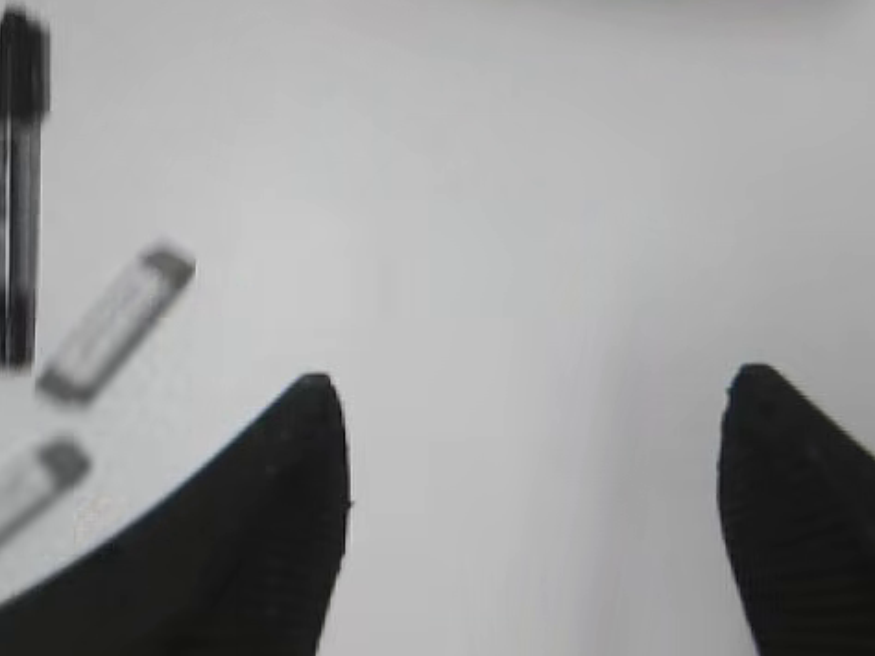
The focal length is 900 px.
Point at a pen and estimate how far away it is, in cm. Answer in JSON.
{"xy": [23, 56], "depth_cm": 31.4}
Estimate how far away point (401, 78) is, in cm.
32.8
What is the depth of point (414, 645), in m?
0.29
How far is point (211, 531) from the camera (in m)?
0.08
